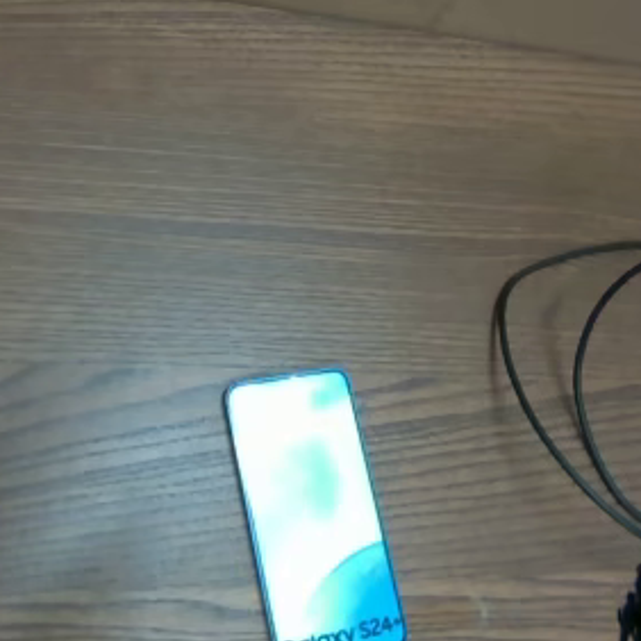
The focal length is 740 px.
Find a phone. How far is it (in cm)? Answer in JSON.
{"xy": [323, 558], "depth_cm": 40.1}
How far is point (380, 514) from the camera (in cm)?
42.5
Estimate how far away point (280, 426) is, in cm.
41.5
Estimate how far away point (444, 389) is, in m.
0.457
